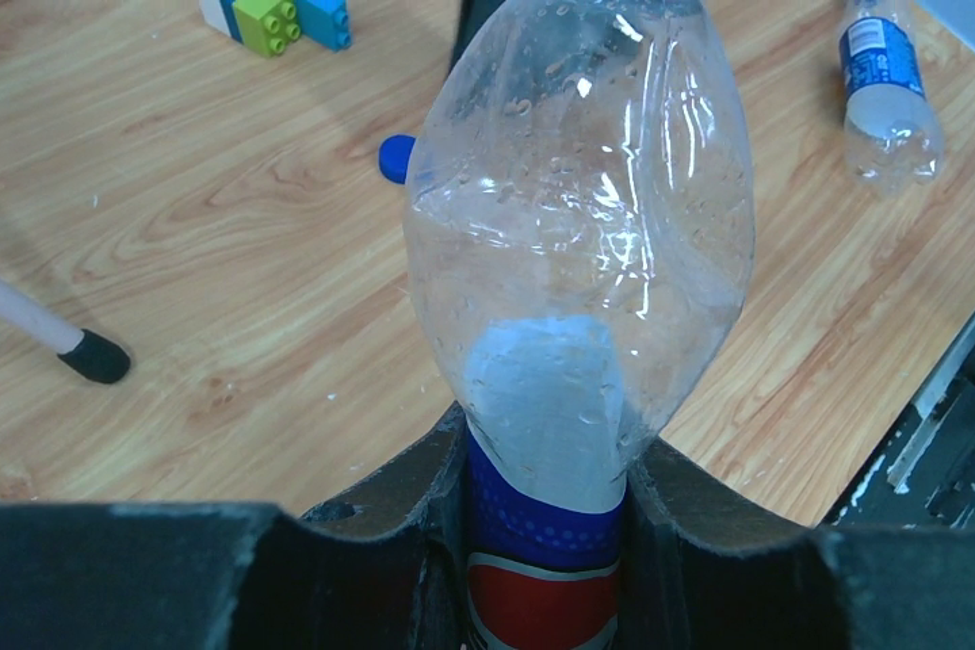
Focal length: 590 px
How far forward along the approach axis does the dark blue round screw cap sit relative to the gripper's fingertips (mm)? Roughly is fine. Digits only.
231
Tell me if the dark blue round screw cap is further right than the fingers.
No
Estimate how far the bottle seen at [581, 226] sits to the left or right of the gripper tips. Give it in mm. Roughly is fine. Digits only. Use signs: + is left.
-5
